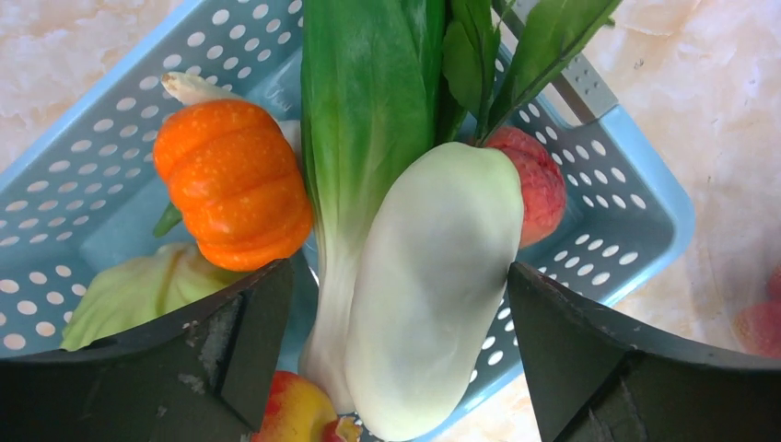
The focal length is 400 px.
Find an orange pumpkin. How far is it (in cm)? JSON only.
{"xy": [230, 184], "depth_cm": 15.8}
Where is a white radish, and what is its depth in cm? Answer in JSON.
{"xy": [433, 285], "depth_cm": 14.4}
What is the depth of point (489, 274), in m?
0.146
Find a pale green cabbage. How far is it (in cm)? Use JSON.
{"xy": [138, 295], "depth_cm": 18.4}
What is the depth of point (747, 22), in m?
0.228
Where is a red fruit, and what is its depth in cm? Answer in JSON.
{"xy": [539, 184], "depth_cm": 17.9}
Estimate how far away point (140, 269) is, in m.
0.195
